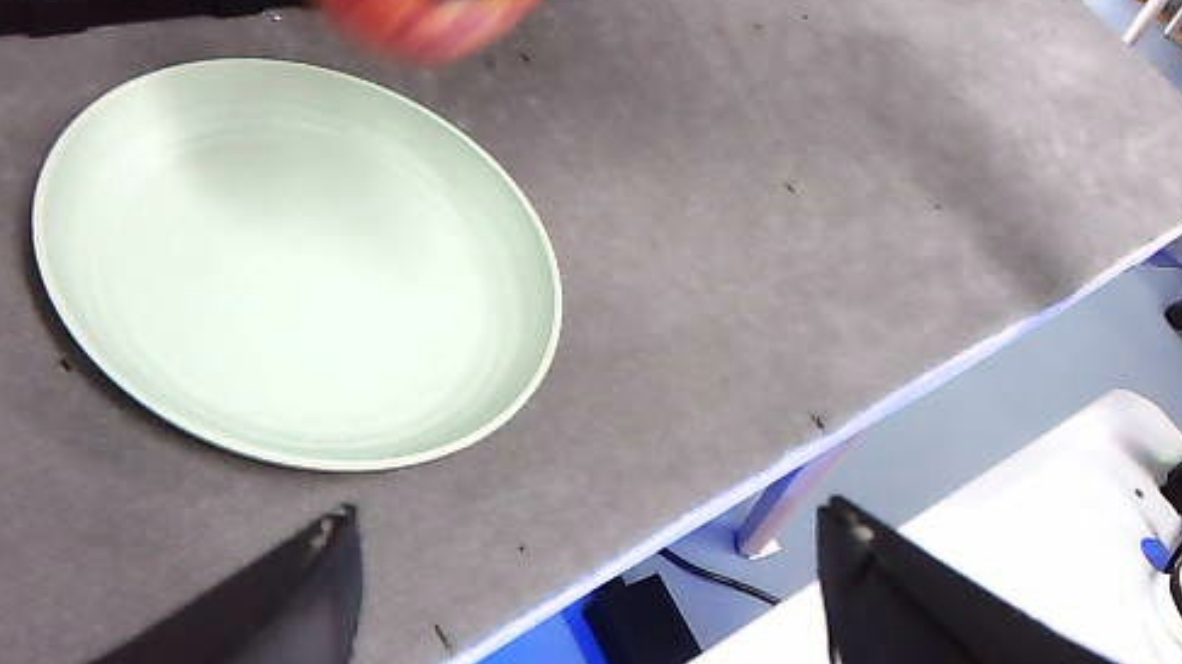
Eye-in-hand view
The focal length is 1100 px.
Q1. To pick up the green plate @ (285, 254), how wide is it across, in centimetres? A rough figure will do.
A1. roughly 20 centimetres

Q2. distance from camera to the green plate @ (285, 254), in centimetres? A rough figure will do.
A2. roughly 44 centimetres

